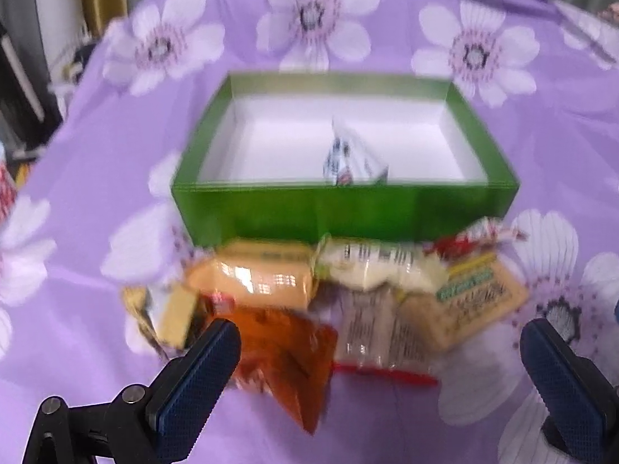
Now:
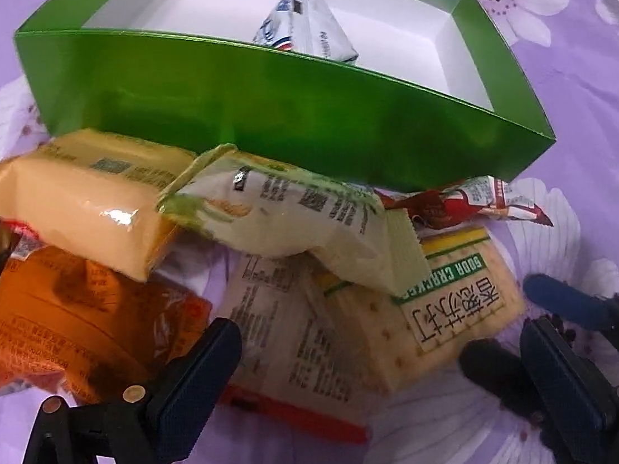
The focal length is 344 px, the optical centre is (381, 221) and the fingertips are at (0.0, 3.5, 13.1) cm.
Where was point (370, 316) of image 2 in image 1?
[426, 311]
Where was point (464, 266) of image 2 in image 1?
[479, 277]
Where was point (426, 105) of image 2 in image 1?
[436, 190]
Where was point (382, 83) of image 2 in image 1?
[407, 187]
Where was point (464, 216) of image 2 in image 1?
[471, 248]
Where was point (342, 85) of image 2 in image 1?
[384, 192]
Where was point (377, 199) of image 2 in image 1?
[418, 248]
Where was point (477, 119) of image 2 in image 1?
[469, 188]
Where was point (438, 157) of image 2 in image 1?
[451, 215]
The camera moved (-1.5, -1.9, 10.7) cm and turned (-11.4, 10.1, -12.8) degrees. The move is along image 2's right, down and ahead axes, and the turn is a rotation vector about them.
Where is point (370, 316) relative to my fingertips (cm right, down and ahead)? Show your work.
In image 1: (426, 311)
Lens distortion: small
Without the rotation = (426, 311) rotated by (11.4, -10.1, 12.8) degrees = (352, 242)
Shift in y = 242 - 316 = -74 px
Pixels from centre = 242 - 221 = 21 px
Depth = (focal length · move down - pixels from centre · move ahead) / shift = (344 · (-1.9) - 21 · 10.7) / (-74) = (-653.6 - 224.7) / (-74) = -878.3 / (-74) = 11.9 cm
Right of the camera = (x - centre x) · depth / focal length = (370 - 381) · 11.9 / 344 = -0.4 cm
Down from the camera = (y - centre y) · depth / focal length = (316 - 221) · 11.9 / 344 = 3.3 cm
Offset = (right, down, depth) - fingertips = (-0.4, 3.3, 11.9) - (0.0, 3.5, 13.1) = (-0.4, -0.2, -1.2) cm
Between the fingers? yes
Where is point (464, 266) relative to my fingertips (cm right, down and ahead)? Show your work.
In image 1: (479, 277)
Lens distortion: small
Without the rotation = (479, 277) rotated by (11.4, -10.1, 12.8) degrees = (409, 221)
Shift in x = 409 - 464 = -55 px
Pixels from centre = 409 - 381 = 28 px
Depth = (focal length · move right - pixels from centre · move ahead) / shift = (344 · (-1.5) - 28 · 10.7) / (-55) = (-516 - 299.6) / (-55) = -815.6 / (-55) = 14.8 cm
Right of the camera = (x - centre x) · depth / focal length = (464 - 381) · 14.8 / 344 = 3.6 cm
Down from the camera = (y - centre y) · depth / focal length = (266 - 221) · 14.8 / 344 = 1.9 cm
Offset = (right, down, depth) - fingertips = (3.6, 1.9, 14.8) - (0.0, 3.5, 13.1) = (3.6, -1.6, 1.7) cm
Between the fingers? no
